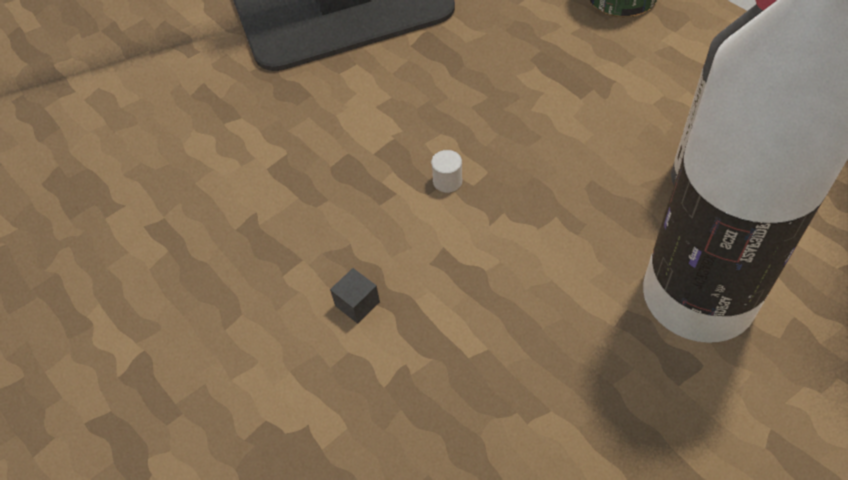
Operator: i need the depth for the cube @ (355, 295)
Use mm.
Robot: 607 mm
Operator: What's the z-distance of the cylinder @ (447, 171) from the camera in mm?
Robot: 671 mm
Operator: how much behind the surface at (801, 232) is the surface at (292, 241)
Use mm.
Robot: 181 mm
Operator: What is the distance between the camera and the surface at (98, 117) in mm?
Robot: 774 mm
